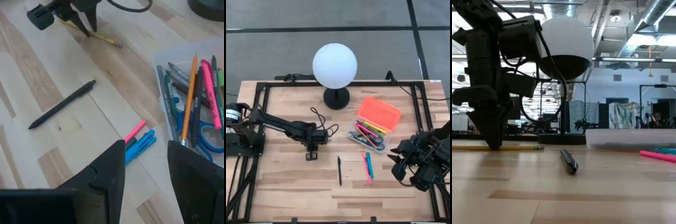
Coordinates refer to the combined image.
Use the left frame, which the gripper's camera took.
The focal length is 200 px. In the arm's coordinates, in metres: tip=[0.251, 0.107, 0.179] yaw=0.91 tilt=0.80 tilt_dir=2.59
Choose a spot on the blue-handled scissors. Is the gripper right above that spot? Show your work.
Blue-handled scissors: pixel (201, 137)
Spot straight below the gripper: (150, 185)
Error right in the image ~ 0.078 m
Error up in the image ~ 0.063 m
Image right, in the arm's axes = (cos(yaw), sin(yaw)) = (cos(0.91), sin(0.91)) = (0.614, 0.790)
Image up, in the arm's axes = (-sin(yaw), cos(yaw)) = (-0.790, 0.614)
Move = error right * image right + error up * image up = 0.078 * (0.614, 0.790) + 0.063 * (-0.790, 0.614) = (-0.002, 0.100) m
Target = tip + move = (0.251, 0.107) + (-0.002, 0.100) = (0.249, 0.207) m
Length of the move = sqrt((-0.002)**2 + 0.100**2) = 0.100 m
Lined up (within 0.02 m)? 0.100 >= 0.02, so no
